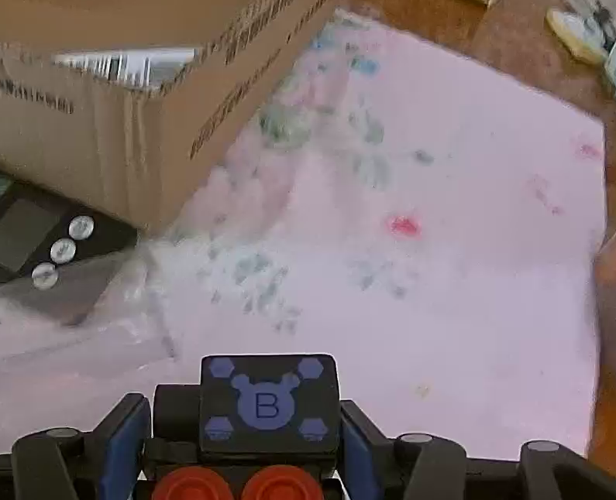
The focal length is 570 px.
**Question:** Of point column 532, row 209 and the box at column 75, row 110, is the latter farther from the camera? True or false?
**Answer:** False.

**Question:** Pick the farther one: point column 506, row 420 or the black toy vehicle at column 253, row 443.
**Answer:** Point column 506, row 420.

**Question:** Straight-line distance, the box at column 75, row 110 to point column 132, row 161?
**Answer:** About 29 mm.

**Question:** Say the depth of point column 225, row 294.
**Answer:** About 231 mm.

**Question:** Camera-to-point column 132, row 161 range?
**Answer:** About 204 mm.

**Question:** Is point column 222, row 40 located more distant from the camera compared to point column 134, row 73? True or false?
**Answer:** False.

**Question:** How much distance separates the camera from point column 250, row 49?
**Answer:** About 246 mm.

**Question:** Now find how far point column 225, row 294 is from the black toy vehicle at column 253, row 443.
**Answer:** About 123 mm.

